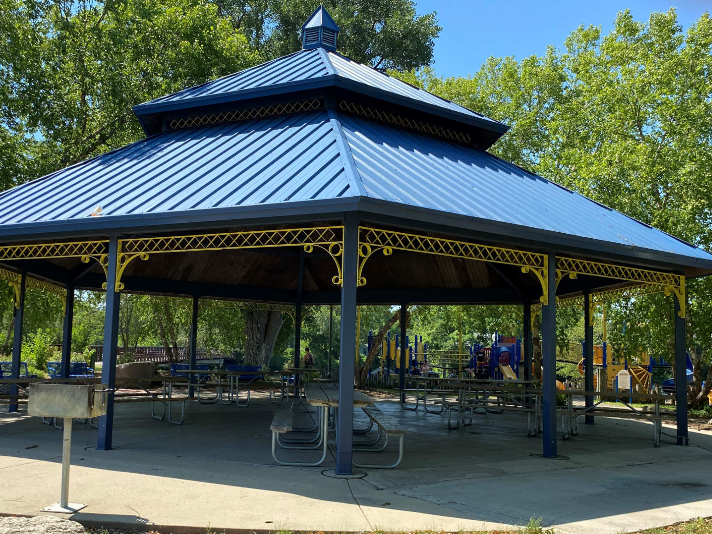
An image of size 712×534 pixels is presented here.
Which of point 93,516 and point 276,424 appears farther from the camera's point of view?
point 276,424

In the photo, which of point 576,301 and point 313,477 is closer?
point 313,477

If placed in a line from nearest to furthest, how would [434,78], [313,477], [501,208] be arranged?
1. [313,477]
2. [501,208]
3. [434,78]

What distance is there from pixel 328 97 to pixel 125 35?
32.9ft

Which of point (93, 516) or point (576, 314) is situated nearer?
point (93, 516)

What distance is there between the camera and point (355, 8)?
32.5m

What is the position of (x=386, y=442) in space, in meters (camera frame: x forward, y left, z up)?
(9.98, -0.47, -2.74)

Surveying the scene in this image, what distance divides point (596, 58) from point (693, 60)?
5044mm

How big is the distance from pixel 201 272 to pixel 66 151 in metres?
5.76

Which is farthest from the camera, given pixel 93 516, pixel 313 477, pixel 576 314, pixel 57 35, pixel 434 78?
pixel 434 78

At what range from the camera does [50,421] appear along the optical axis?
38.6 feet

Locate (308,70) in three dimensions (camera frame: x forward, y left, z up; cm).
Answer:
(1217, 91, 368)

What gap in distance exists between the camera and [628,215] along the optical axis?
59.0ft

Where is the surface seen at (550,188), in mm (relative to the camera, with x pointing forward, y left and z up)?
(12381, -3635, 1467)

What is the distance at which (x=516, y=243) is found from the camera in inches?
363

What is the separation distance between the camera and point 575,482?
7.75 meters

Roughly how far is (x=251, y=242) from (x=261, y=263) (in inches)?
319

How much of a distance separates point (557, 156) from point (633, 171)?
20.7 ft

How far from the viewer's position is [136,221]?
329 inches

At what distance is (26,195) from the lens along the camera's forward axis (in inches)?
418

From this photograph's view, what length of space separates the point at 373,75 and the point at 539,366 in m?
15.3

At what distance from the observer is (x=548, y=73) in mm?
27660

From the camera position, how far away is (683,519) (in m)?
6.21
